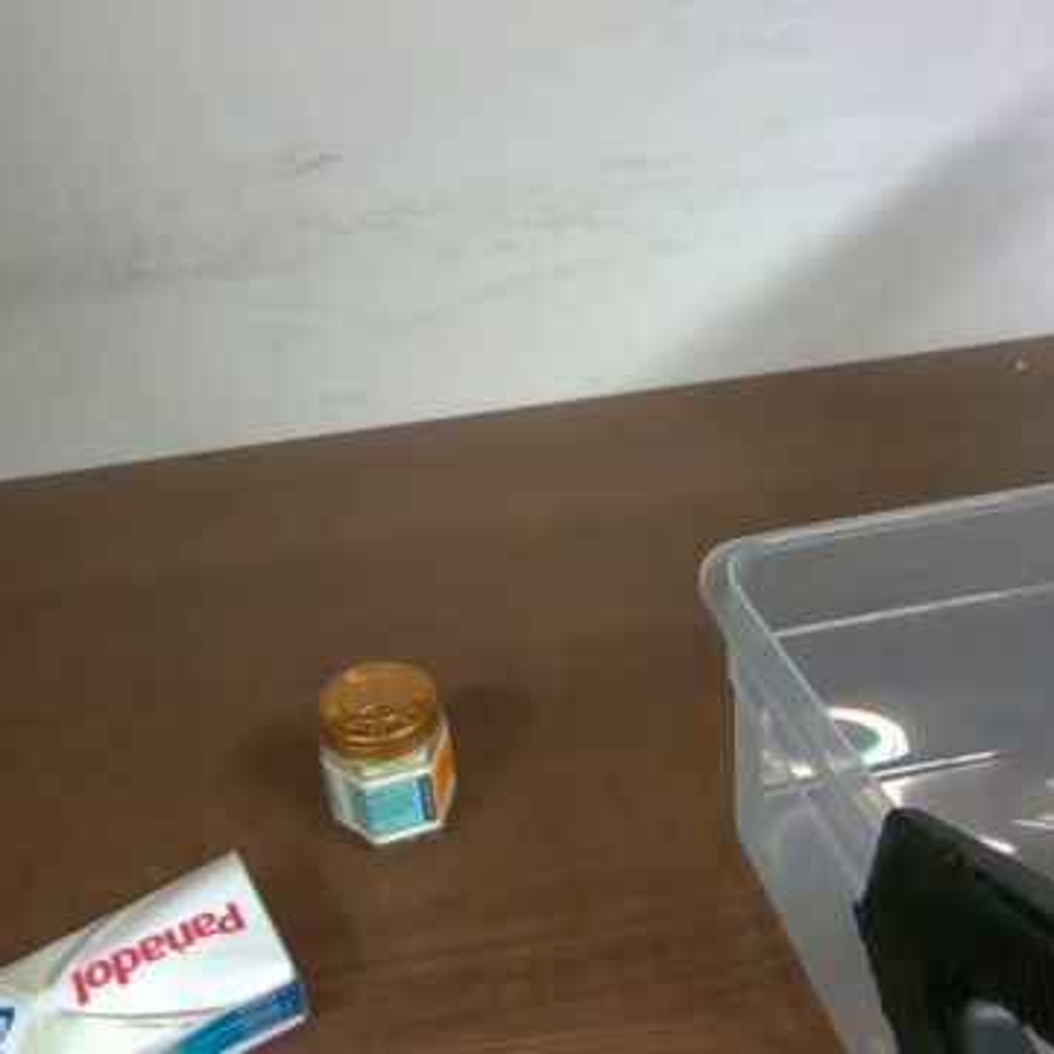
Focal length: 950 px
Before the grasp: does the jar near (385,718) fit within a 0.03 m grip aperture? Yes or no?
no
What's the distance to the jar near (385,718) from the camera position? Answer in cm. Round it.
31 cm
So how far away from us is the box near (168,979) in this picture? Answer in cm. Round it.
26 cm
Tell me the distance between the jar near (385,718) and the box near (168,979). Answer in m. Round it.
0.10 m
